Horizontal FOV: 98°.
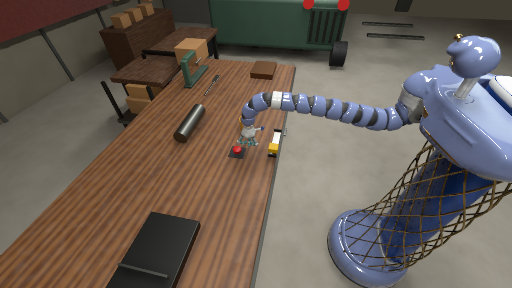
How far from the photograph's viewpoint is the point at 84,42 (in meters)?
4.129

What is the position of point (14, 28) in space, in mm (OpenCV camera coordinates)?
(-3201, -1531, 2980)

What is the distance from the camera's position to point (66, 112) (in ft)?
10.849

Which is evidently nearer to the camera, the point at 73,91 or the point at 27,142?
the point at 27,142

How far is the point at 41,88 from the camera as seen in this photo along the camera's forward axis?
3.547 meters

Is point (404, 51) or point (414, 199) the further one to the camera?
point (404, 51)

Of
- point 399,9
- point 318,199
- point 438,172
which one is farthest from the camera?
point 399,9

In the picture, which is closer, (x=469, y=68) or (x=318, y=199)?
(x=469, y=68)

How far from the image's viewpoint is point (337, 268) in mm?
1753

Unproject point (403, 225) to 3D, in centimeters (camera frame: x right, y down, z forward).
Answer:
(90.8, 50.2, 138.4)

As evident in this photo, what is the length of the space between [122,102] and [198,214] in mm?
3083

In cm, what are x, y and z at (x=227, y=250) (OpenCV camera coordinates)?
(-13.1, 48.8, 103.0)

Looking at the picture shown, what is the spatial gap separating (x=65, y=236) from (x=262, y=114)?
1.371 meters

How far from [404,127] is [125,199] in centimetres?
322.3

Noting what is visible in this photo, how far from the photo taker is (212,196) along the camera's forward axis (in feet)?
4.063

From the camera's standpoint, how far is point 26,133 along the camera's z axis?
297.5cm

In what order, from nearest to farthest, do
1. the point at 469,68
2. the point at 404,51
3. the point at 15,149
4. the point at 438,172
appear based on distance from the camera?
the point at 469,68 → the point at 438,172 → the point at 15,149 → the point at 404,51

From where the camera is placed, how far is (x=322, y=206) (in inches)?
84.36

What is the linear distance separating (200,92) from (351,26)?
5614mm

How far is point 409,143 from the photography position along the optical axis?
274.3cm

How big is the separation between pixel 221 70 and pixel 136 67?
0.989 metres

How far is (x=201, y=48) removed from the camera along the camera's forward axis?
2408 millimetres

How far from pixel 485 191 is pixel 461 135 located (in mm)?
394
